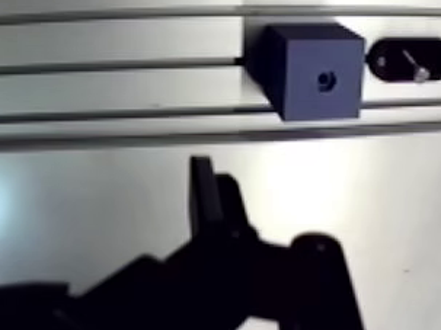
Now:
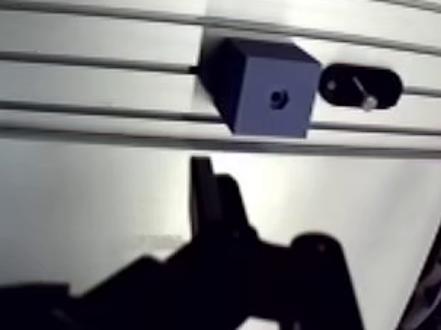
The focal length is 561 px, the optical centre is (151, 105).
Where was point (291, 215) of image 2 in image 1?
[356, 200]
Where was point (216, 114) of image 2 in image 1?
[266, 103]
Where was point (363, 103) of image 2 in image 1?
[415, 77]
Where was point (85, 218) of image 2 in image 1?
[146, 223]
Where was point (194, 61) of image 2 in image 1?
[238, 52]
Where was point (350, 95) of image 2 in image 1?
[401, 69]
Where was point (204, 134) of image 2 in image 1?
[256, 125]
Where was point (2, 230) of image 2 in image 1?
[64, 242]
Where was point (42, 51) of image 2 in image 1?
[84, 59]
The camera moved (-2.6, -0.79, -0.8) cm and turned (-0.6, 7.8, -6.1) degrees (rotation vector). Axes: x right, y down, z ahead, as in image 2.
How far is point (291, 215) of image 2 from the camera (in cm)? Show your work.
Match in image 1: (356, 200)
Lens distortion: too large to triangulate
Depth by eye ≈ 61.3 cm
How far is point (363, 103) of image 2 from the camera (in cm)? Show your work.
Match in image 1: (415, 77)
Lens distortion: too large to triangulate
Depth by eye ≈ 53.8 cm
